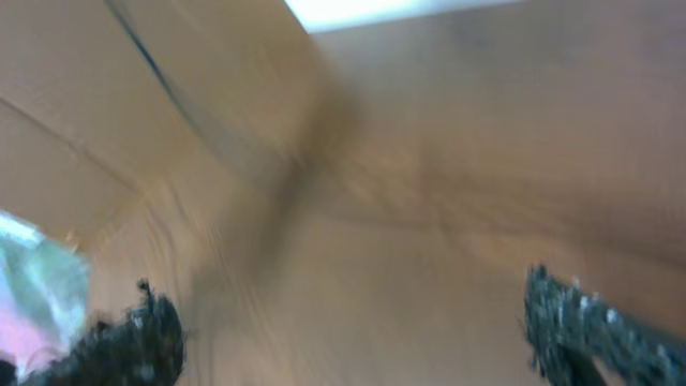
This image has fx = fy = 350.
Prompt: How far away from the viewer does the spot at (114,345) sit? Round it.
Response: about 7 cm

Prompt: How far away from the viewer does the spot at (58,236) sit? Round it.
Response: about 80 cm

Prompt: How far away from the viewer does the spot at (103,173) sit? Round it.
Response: about 80 cm

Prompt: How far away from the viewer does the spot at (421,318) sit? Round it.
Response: about 26 cm

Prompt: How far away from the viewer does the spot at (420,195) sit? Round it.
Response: about 33 cm

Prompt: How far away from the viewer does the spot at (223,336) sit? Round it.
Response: about 38 cm

